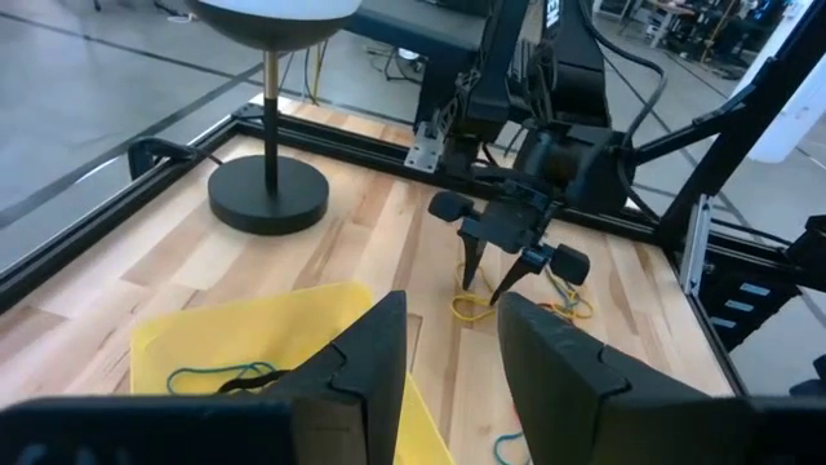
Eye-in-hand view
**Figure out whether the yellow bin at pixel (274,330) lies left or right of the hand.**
Left

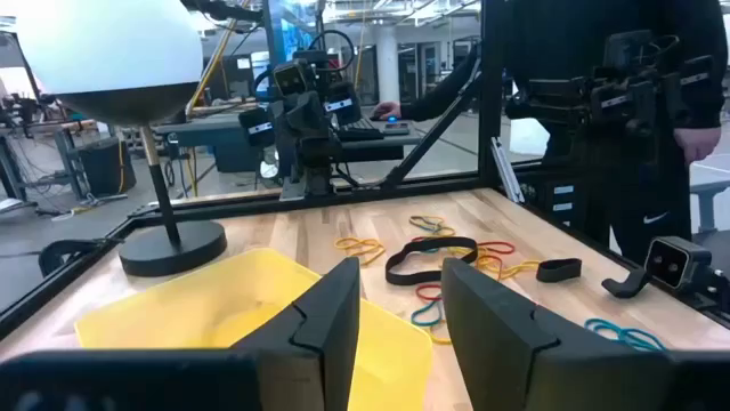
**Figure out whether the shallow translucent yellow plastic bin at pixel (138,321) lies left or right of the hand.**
Left

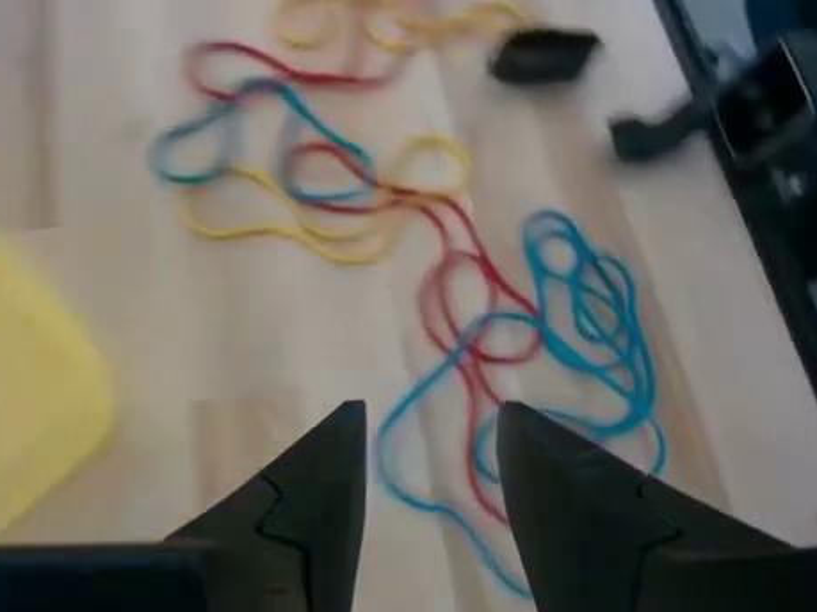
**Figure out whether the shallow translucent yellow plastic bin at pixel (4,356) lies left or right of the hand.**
Left

